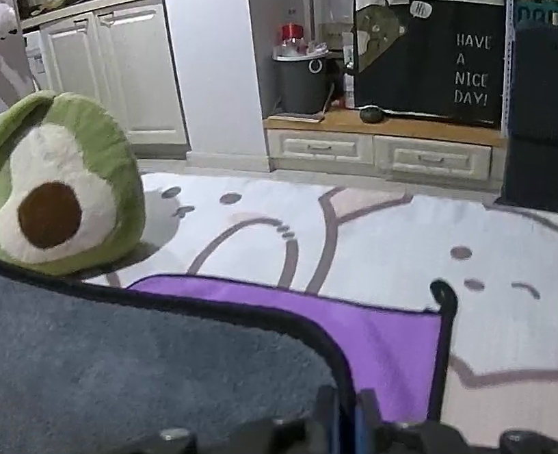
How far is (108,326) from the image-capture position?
0.188 meters

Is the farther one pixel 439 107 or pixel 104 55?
pixel 104 55

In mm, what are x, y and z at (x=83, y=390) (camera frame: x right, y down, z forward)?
(-84, 66, 195)

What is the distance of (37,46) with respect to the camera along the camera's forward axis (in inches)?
101.58

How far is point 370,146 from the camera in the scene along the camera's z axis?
6.899 ft

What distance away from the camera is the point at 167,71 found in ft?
7.715

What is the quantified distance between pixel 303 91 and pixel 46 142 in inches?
71.88

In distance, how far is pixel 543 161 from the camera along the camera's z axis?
100.7 cm

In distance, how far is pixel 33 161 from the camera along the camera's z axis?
457 millimetres

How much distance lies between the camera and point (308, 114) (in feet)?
7.301

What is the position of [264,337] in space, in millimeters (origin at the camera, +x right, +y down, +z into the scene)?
(-5, 35, 158)

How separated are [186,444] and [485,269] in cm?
37.9

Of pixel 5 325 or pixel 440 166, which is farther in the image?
pixel 440 166

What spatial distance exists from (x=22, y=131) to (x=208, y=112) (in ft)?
6.392

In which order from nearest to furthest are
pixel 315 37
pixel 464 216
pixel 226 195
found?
pixel 464 216 → pixel 226 195 → pixel 315 37

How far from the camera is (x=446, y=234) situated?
45.9 cm

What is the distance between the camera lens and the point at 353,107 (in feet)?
7.159

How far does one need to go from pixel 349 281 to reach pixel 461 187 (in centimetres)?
175.6

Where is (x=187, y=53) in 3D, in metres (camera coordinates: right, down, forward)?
(-0.435, -0.798, 2.225)

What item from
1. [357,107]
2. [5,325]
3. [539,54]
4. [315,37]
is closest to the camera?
[5,325]

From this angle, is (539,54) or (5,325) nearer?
(5,325)

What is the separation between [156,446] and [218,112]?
2.337m

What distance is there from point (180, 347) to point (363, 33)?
2.017 m
